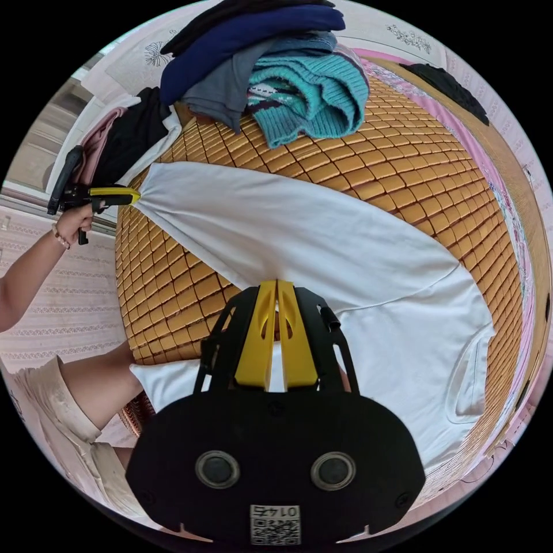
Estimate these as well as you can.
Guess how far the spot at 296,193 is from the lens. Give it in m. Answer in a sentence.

It's 0.175 meters away.

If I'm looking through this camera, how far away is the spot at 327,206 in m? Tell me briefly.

Maybe 0.167 meters.

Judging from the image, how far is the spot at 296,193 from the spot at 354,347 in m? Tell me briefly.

Close to 0.185 meters.

